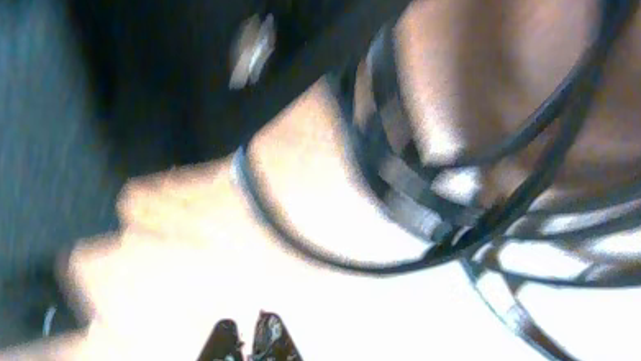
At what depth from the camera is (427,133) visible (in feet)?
0.517

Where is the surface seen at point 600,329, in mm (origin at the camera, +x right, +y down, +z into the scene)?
(66, 36, 140)

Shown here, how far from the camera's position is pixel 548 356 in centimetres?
14.7

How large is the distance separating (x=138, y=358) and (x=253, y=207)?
0.359ft

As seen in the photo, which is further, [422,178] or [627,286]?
[422,178]

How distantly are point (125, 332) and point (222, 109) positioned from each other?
213 millimetres

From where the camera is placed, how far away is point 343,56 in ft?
0.272

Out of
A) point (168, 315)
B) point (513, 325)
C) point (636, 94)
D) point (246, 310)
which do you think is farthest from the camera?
point (168, 315)

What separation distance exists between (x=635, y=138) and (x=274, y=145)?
10.3 cm

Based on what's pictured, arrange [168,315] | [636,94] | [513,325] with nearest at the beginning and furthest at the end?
[636,94] → [513,325] → [168,315]

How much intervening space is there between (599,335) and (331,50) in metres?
0.105

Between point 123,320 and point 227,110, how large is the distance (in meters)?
0.211

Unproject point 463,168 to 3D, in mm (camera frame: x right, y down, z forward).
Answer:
(38, -3, 153)

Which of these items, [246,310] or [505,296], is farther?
[246,310]

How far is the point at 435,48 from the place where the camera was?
154 millimetres

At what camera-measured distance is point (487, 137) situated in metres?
0.149

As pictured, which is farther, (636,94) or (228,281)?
(228,281)

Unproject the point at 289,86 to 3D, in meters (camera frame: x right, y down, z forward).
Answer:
(-0.005, -0.014, 0.078)

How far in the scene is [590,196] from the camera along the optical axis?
0.138m

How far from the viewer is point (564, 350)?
0.474 feet

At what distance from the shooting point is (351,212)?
0.569ft

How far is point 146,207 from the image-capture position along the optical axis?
0.758ft

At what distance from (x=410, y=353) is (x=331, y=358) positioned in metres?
0.029
